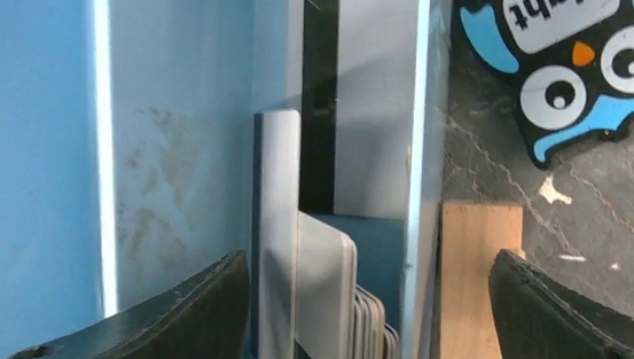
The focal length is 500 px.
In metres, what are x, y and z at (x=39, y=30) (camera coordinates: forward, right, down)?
(0.187, -0.096, -0.052)

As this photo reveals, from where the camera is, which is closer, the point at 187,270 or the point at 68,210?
the point at 187,270

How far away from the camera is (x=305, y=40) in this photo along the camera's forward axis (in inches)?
6.98

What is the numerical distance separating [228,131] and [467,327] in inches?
3.93

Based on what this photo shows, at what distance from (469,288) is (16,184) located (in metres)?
0.16

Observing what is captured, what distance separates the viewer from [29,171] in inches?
7.34

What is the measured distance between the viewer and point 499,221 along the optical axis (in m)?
0.15

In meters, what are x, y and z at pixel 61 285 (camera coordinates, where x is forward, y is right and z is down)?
(0.199, -0.097, 0.041)

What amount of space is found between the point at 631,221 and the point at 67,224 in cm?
20.1

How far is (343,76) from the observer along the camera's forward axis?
0.17 metres

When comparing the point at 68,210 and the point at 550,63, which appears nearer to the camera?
the point at 550,63

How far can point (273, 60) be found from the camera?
18.1 cm

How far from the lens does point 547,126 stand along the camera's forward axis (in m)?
0.14

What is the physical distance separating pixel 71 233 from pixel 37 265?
0.66 inches

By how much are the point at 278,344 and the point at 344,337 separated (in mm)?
40

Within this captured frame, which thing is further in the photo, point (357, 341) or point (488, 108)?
point (488, 108)

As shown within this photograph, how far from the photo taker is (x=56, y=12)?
0.630 feet

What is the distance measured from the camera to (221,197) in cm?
16.4

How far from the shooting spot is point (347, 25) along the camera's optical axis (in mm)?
171

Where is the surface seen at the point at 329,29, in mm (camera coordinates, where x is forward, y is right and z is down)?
(174, 5, -52)

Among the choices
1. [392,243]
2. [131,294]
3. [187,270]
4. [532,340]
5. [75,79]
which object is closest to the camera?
[532,340]

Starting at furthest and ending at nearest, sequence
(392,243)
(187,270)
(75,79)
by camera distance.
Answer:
(75,79), (392,243), (187,270)

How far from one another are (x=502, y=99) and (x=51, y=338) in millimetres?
186
